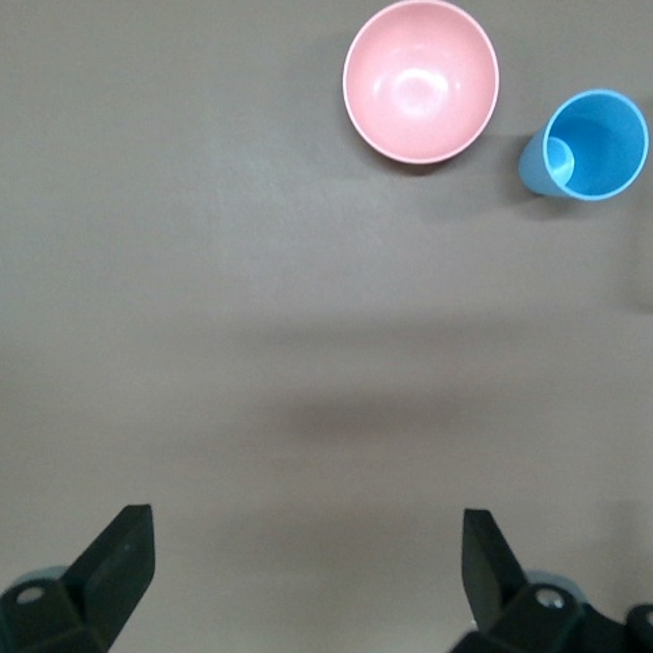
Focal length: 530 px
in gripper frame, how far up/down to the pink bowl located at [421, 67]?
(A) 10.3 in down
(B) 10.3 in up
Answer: (B)
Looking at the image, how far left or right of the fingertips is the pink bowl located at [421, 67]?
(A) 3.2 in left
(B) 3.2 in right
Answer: (B)
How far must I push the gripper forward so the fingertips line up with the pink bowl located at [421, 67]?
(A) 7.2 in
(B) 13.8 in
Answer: (B)
